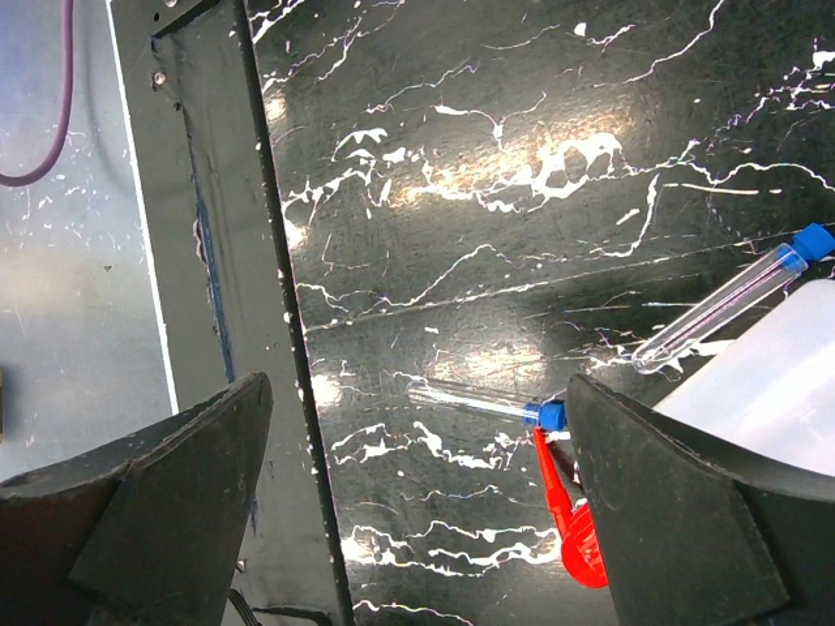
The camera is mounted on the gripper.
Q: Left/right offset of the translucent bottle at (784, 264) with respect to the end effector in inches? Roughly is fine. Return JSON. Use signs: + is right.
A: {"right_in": 6}
